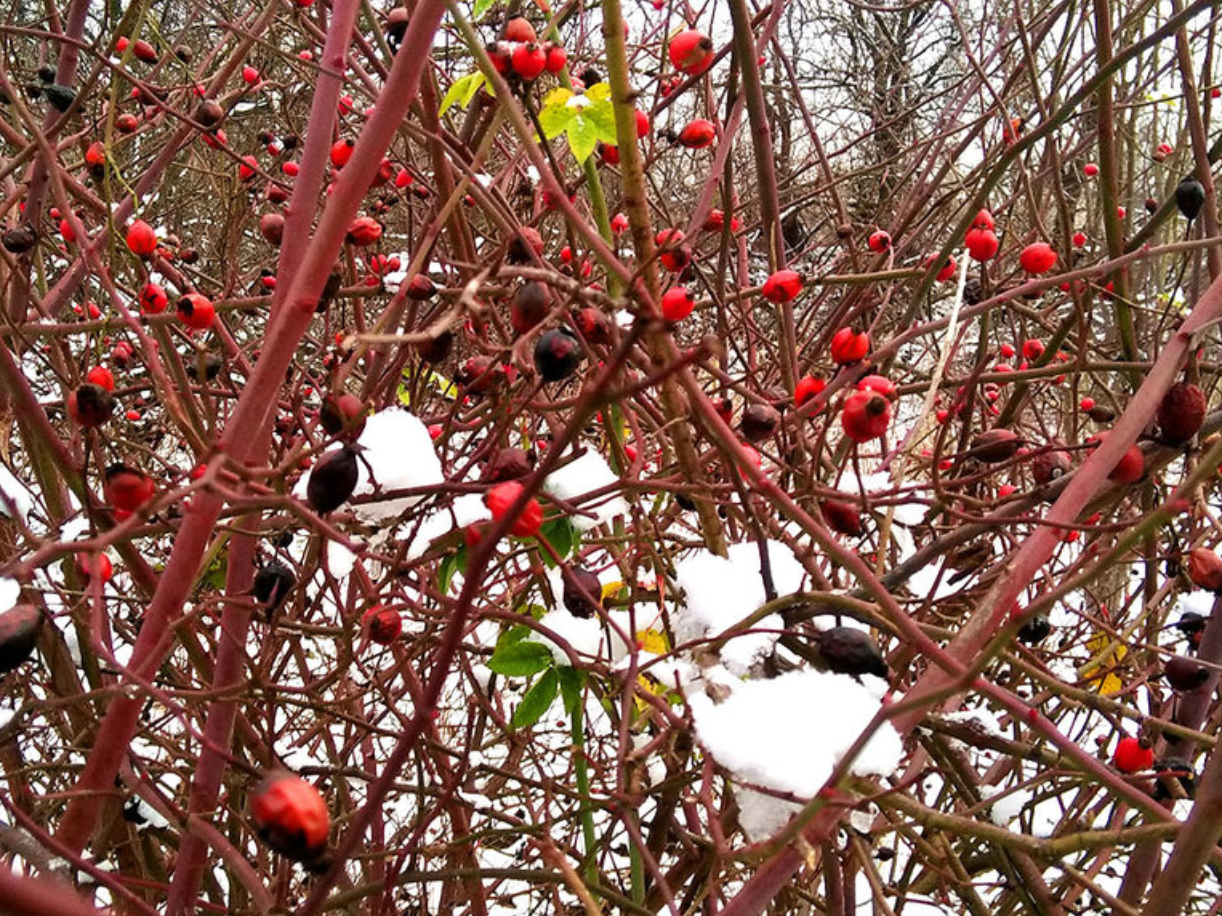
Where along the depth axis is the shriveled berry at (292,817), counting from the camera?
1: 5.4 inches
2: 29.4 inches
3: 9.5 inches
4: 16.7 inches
3
